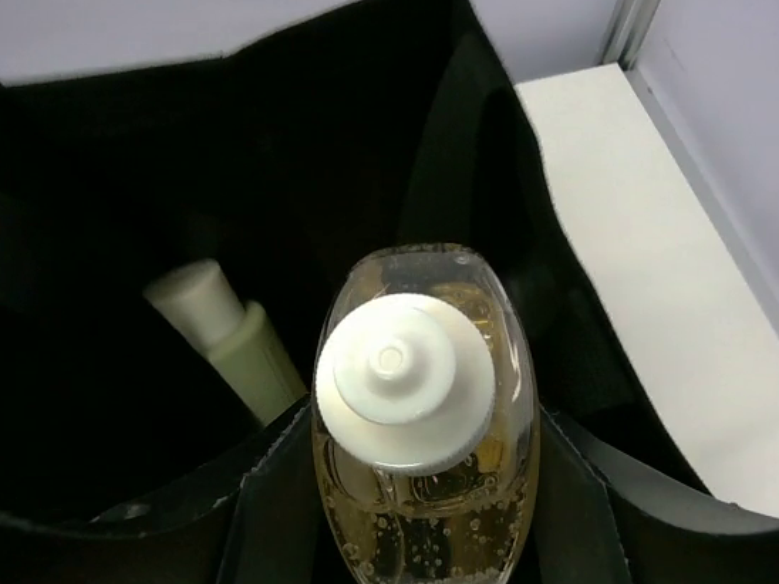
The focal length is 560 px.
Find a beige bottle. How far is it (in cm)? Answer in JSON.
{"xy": [230, 331], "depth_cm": 30.6}
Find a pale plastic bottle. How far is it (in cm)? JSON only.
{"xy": [427, 428], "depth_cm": 9.1}
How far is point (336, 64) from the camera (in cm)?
22.2
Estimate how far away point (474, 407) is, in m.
0.092
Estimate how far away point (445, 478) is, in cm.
10.7
